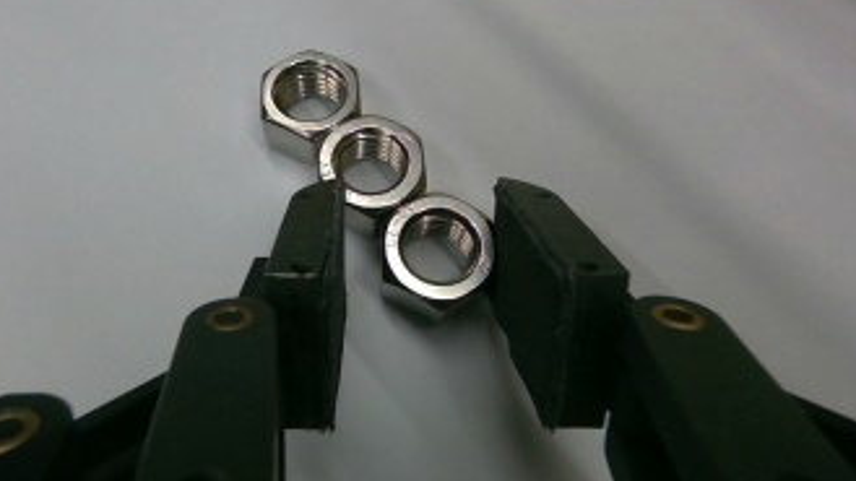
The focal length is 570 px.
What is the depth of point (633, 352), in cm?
6.4
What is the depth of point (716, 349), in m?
0.060
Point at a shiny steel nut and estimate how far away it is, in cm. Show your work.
Pixel: (310, 76)
Edge pixels: (269, 140), (339, 61)
Size in the image = √((339 - 269)² + (140 - 61)²) = 106 px
Real size ≈ 2.3 cm
Distance from the camera = focal length × real size / size in the image = 570 × 2.3 / 106 = 12.4 cm
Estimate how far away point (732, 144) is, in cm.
12.5
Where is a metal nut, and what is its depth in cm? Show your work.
Pixel: (438, 217)
Edge pixels: (383, 258), (493, 258)
Size in the image = 493 - 383 = 110 px
Real size ≈ 1.7 cm
Distance from the camera = focal length × real size / size in the image = 570 × 1.7 / 110 = 8.8 cm
